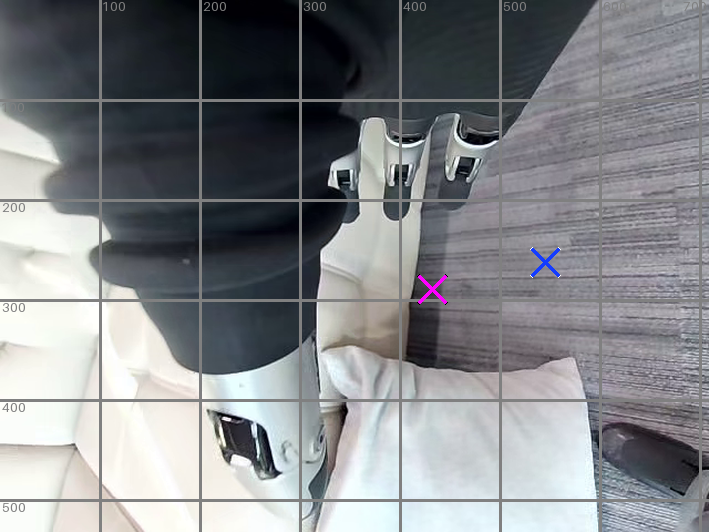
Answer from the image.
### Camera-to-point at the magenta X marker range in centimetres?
68.6 centimeters.

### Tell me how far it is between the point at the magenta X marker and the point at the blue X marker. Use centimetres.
20.5 centimeters.

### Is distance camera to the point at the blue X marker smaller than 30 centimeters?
No.

